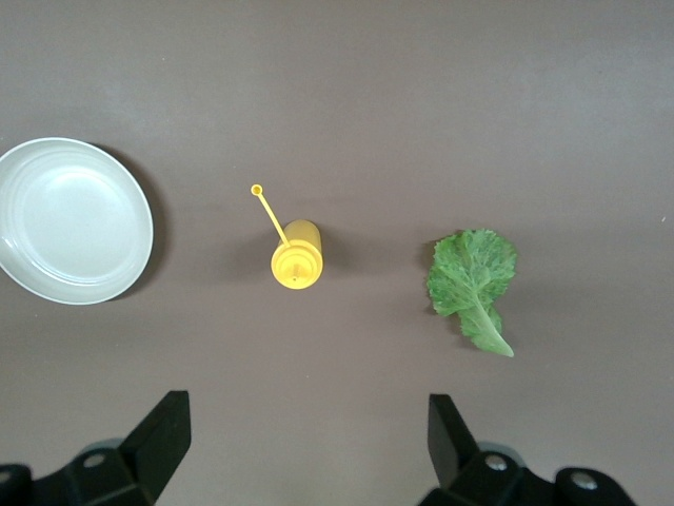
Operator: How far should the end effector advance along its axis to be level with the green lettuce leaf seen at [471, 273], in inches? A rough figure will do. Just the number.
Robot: 14
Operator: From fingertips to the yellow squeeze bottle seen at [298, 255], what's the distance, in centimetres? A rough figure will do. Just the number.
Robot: 21
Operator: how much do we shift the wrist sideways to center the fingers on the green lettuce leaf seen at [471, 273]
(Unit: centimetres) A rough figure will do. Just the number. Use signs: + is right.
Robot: 18
